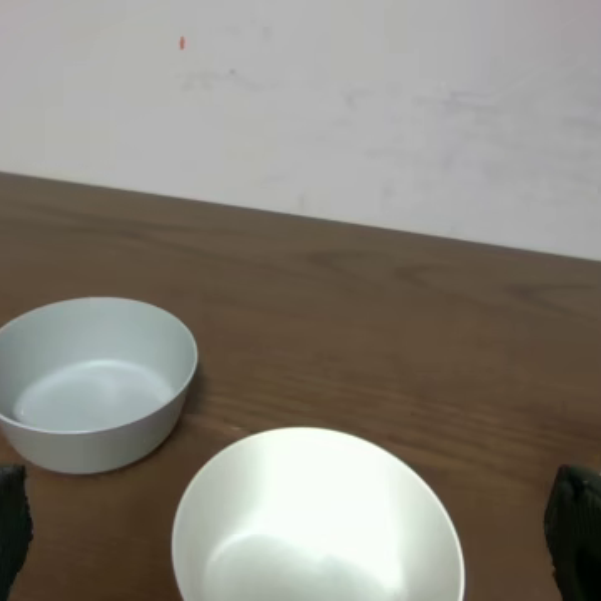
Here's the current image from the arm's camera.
Prompt: Where does the white bowl at pixel (x=319, y=518) sit, left or right, with respect to the gripper? Reply in plain English.
Response: Right, no doubt.

Prompt: Tell me if the grey bowl at pixel (x=85, y=383) is further right than the fingers.
Response: No.

Prompt: What's the approach distance from the fingertips to the white bowl at pixel (x=319, y=518)? Reply in plain English.
Response: 12.9 centimetres or so.

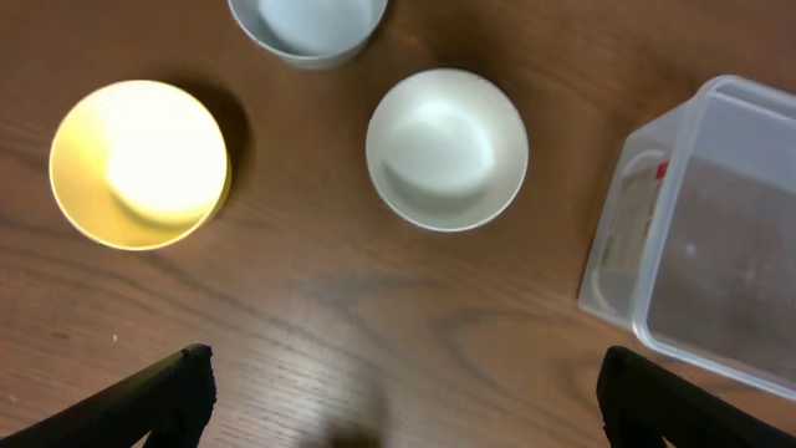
Prompt: Where does the yellow bowl at pixel (x=141, y=162) sit, left or right, with respect to the gripper? Reply in plain English.
Response: Left, no doubt.

Prompt: What's the approach distance from the fingertips to the yellow bowl at pixel (x=141, y=162)? Reply in plain English.
Response: 23.6 centimetres or so.

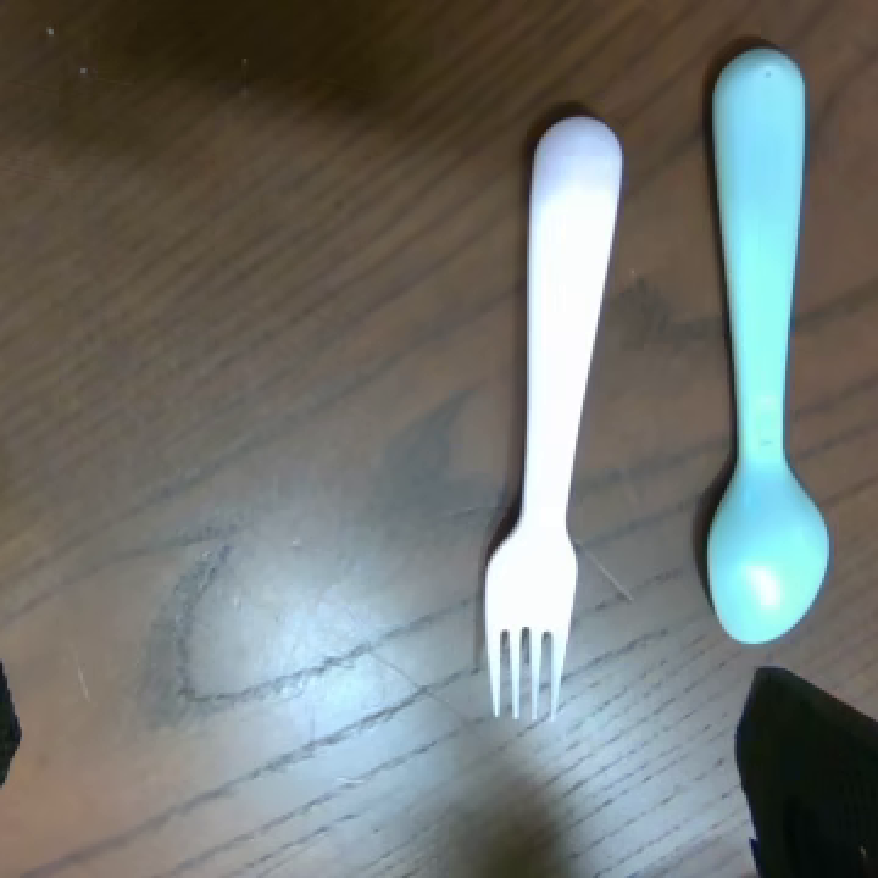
Prompt: Where does the spoon at pixel (x=762, y=320) sit, left or right, with respect to the gripper? Reply in plain English.
Response: Right, no doubt.

Prompt: What's the approach distance from the fingertips to the spoon at pixel (x=762, y=320)? Reply in plain English.
Response: 12.6 centimetres or so.

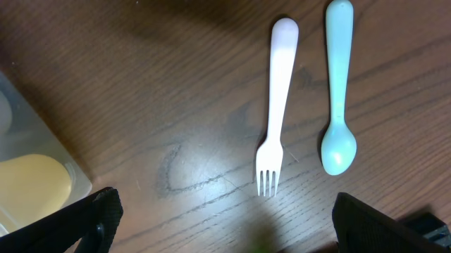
Prompt: Where does the spoon at pixel (x=338, y=92) sit, left or right, with respect to the gripper? Reply in plain English.
Response: Right, no doubt.

Prompt: What's the approach distance from the fingertips to the spoon at pixel (x=338, y=92)? Reply in plain English.
Response: 12.6 centimetres or so.

